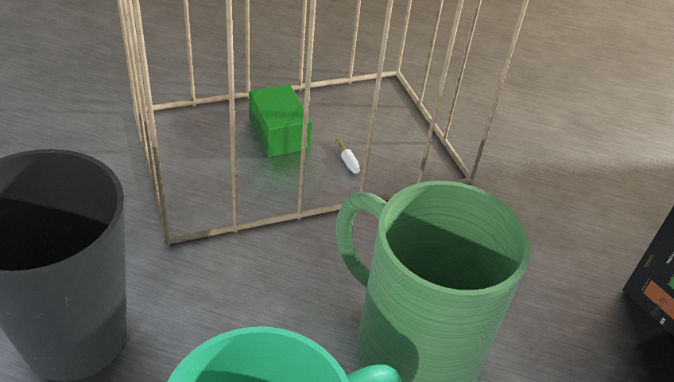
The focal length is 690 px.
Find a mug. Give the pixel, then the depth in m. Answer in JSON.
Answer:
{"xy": [442, 253], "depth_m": 0.418}

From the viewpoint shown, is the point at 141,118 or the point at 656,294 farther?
the point at 141,118

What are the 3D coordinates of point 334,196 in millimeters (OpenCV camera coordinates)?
(-2, 4, 515)

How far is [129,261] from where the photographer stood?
1.496 ft

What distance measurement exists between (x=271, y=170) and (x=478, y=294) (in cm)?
24.3

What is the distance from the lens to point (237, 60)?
62.9 centimetres

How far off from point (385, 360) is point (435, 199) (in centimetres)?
9.4

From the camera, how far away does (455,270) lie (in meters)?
0.423

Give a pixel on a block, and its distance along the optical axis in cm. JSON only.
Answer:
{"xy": [278, 119], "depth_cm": 52.8}

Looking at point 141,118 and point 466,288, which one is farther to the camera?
point 141,118

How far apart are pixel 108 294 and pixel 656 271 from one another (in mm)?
333

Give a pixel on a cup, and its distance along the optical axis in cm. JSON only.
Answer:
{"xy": [75, 291], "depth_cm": 33.1}

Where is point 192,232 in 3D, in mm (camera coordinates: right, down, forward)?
(-98, 28, 472)

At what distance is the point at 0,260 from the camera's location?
376 mm

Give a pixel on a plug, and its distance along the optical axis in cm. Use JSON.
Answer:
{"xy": [348, 157], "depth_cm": 53.4}

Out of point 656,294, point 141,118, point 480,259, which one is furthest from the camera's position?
point 141,118

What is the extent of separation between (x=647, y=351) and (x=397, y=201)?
20.4 centimetres

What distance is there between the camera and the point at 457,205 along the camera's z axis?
0.389 m

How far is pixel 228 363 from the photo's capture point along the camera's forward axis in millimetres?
325

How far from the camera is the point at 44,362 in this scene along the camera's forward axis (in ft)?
1.224

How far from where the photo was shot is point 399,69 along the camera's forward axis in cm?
62.7
